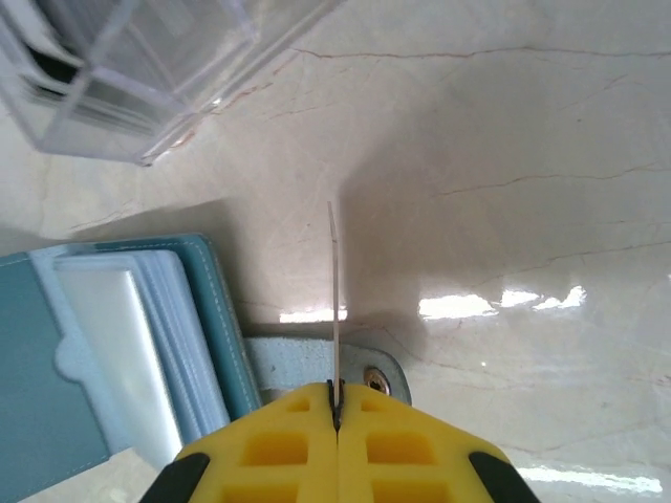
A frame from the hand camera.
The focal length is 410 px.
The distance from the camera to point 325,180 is 12.4 centimeters.
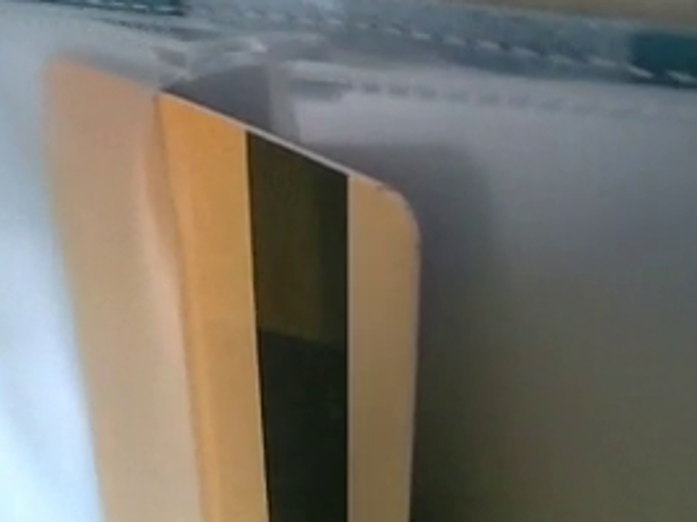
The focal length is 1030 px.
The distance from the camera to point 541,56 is 7.3 centimeters.
